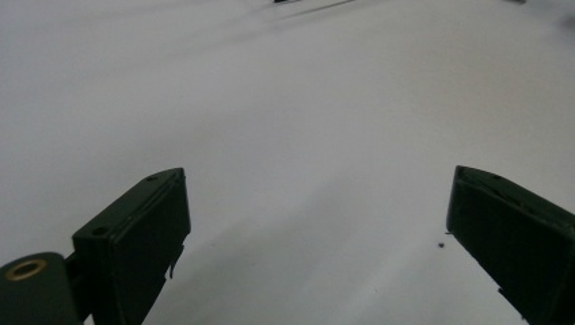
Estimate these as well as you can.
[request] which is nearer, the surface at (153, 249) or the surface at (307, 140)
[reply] Should be the surface at (153, 249).
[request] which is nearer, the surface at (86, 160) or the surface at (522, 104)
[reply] Should be the surface at (86, 160).
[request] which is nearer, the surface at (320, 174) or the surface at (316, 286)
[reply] Should be the surface at (316, 286).
